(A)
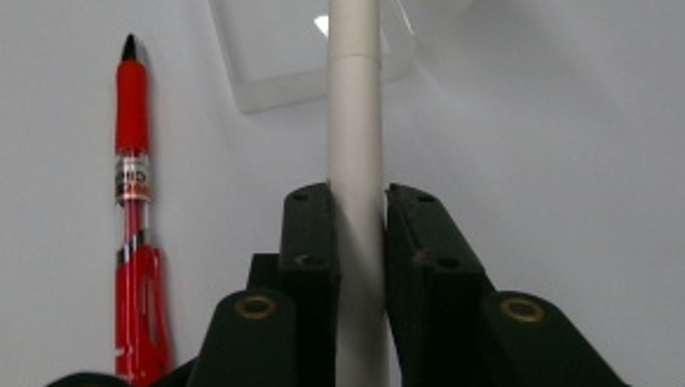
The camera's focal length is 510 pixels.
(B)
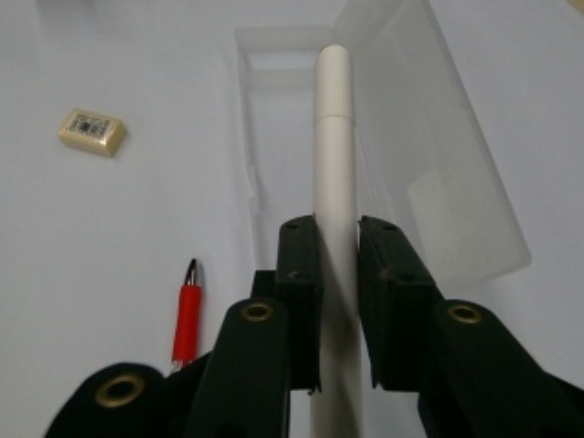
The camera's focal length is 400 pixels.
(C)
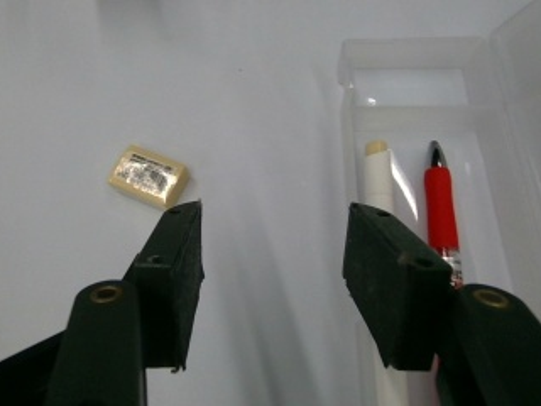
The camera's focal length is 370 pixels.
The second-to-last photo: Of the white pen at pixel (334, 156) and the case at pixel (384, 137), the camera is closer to the white pen.
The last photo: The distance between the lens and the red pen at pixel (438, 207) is 168 mm.
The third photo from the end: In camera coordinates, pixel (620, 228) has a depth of 190 mm.
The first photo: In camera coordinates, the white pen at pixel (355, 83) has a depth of 95 mm.
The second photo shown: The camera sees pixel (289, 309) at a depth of 66 mm.
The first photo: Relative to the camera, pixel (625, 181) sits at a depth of 198 mm.
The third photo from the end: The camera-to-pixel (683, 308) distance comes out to 181 mm.
